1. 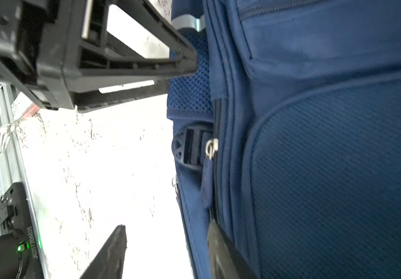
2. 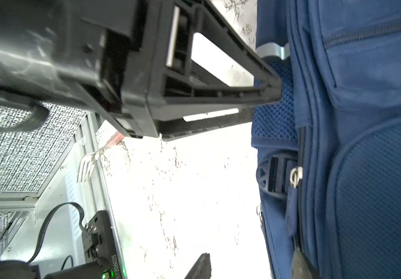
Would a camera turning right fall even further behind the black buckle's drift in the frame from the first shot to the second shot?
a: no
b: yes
a
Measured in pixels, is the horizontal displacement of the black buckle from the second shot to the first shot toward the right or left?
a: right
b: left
b
